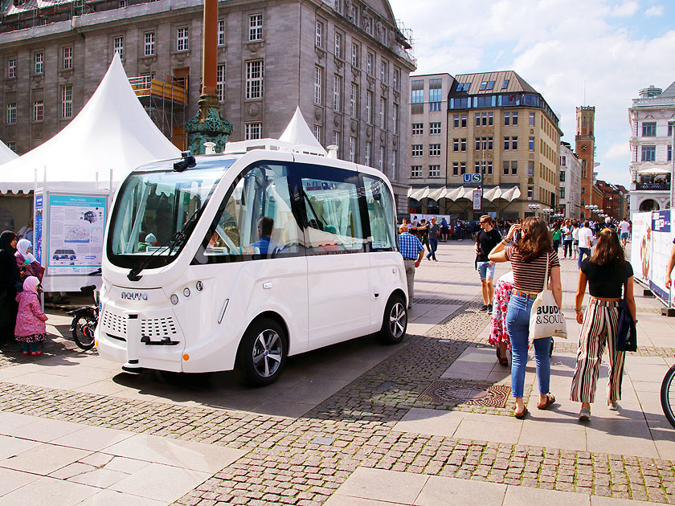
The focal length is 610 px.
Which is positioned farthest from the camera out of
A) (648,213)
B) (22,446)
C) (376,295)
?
(648,213)

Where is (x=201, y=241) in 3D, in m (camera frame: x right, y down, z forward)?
(-1.43, -0.12, 6.41)

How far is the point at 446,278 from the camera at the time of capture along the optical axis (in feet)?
65.5

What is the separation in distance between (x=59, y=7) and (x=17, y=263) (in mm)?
46281

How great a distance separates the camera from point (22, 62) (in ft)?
154

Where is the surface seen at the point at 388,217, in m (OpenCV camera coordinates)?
(0.79, -0.56, 9.55)

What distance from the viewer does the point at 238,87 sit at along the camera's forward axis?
39.9m

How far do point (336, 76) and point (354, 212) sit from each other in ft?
122

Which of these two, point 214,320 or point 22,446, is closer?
point 22,446

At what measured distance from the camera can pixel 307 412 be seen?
606cm

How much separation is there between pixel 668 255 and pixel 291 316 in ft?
31.9

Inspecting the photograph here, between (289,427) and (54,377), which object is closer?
(289,427)

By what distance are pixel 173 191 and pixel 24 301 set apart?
3.33 meters

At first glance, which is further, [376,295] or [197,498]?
[376,295]

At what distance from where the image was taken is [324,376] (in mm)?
7487

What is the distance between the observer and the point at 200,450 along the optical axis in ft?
16.5

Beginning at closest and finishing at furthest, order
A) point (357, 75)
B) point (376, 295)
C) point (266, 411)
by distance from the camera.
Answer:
point (266, 411), point (376, 295), point (357, 75)

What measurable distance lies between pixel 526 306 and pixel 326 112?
3802cm

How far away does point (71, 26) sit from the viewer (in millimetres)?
44429

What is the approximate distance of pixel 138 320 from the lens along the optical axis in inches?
258

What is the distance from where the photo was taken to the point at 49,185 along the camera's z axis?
12.4 metres

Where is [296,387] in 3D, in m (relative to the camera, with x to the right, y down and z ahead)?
(-0.47, 1.53, 6.97)

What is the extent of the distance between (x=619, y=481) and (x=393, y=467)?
1.59 metres
